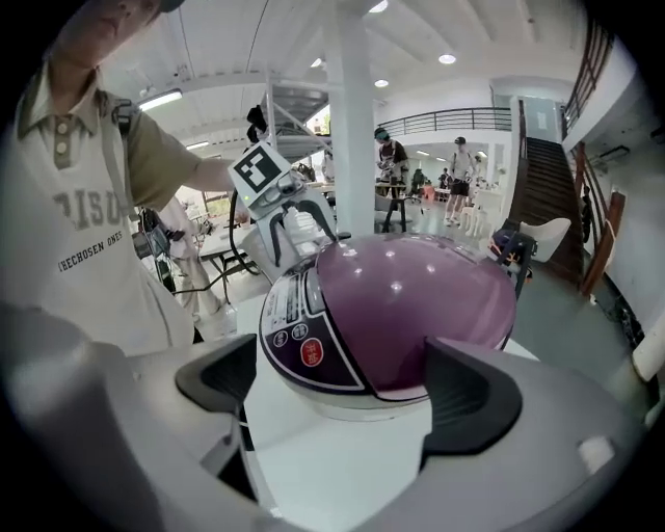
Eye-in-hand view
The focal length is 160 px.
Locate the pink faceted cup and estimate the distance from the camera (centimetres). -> pink faceted cup not visible
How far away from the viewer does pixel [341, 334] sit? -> ~11.9 cm
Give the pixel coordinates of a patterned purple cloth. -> patterned purple cloth not found
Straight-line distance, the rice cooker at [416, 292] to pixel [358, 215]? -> ~111.6 cm
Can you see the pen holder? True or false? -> false
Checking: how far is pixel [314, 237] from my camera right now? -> ~155.9 cm
